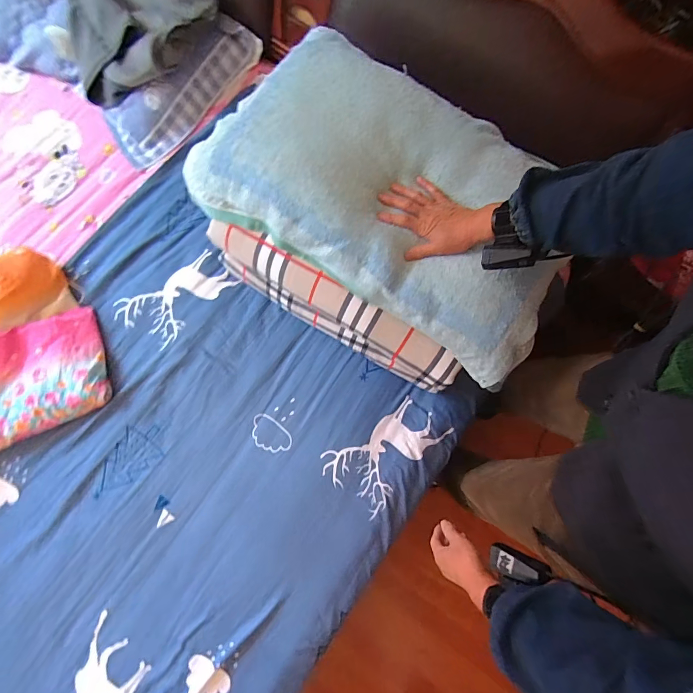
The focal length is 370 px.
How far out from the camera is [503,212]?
1.750ft

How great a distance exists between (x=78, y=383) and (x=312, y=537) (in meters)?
0.611

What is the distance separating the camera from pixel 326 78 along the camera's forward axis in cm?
63.1

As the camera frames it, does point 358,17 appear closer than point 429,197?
No

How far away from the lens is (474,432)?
3.645 ft

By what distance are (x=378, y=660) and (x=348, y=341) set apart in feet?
3.801

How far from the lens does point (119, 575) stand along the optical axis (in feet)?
2.550

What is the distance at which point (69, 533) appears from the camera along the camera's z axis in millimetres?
790

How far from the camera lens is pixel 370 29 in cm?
92.3

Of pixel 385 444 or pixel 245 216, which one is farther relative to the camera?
pixel 385 444

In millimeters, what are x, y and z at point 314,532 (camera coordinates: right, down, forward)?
(-70, 400, 790)

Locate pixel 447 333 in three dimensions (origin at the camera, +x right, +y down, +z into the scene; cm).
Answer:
(17.3, -2.3, 63.5)

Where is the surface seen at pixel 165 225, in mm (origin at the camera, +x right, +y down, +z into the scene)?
(-458, -307, 936)

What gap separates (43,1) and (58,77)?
16.6cm

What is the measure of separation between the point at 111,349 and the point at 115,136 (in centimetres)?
59.8

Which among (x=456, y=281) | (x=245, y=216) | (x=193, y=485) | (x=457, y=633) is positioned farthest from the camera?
(x=457, y=633)

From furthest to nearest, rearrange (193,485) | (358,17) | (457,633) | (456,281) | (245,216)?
(457,633)
(358,17)
(193,485)
(245,216)
(456,281)

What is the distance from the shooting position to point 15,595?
765 mm

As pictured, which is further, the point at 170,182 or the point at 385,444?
the point at 170,182

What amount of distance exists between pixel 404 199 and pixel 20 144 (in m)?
1.127

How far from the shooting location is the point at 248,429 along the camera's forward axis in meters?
0.842

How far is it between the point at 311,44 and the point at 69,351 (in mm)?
802

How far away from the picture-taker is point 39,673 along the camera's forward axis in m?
0.736
